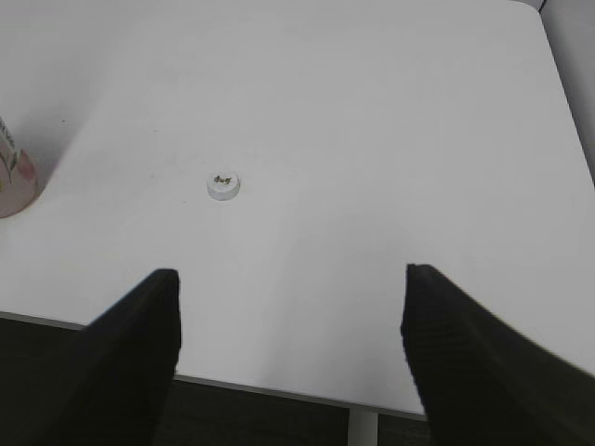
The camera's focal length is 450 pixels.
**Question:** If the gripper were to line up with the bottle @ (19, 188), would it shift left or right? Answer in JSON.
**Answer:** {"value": "left"}

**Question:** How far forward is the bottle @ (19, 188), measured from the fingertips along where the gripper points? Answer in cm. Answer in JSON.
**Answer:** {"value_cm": 26.3}

